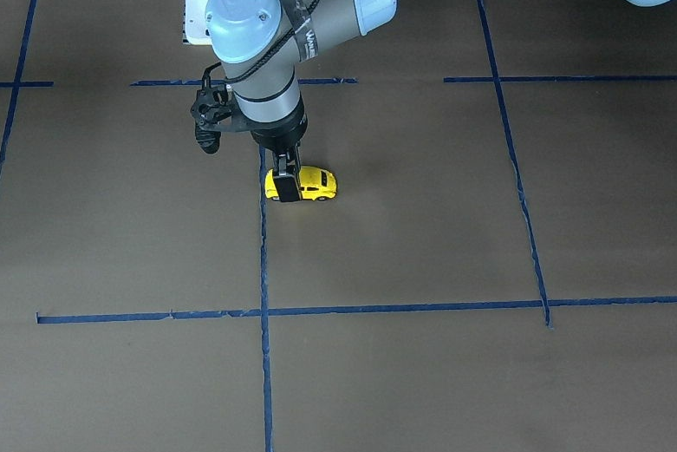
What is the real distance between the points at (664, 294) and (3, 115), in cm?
104.6
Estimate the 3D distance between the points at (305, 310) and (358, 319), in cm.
7.5
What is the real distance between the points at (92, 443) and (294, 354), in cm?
27.9
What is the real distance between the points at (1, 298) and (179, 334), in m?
0.252
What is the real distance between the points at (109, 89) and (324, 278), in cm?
47.4
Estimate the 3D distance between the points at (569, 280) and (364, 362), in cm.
33.3
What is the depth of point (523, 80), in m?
1.023
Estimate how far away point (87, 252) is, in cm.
85.9
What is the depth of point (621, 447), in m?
0.782
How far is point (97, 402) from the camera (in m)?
0.778
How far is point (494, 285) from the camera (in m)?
0.867
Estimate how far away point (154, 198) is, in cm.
89.5
